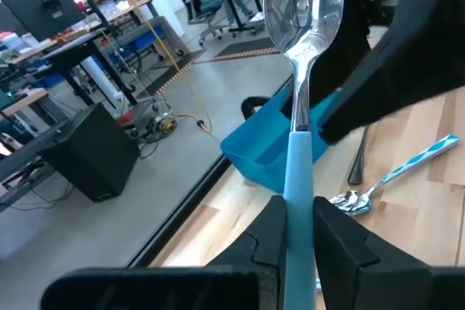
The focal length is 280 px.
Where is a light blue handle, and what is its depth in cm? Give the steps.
Position in the image: (448, 143)
Edges: (382, 180), (457, 137)
Apparent size = sqrt((457 - 382)^2 + (180 - 137)^2) = 86 px
Actual size: about 11.5 cm
Distance = focal length * actual size / apparent size = 280 * 11.5 / 86 = 37.4 cm
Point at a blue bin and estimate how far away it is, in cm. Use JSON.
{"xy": [254, 147], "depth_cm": 49.6}
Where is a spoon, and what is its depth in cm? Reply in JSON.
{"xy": [353, 201], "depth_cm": 34.4}
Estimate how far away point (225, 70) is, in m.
3.48
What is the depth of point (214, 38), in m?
4.74
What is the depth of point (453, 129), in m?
0.39
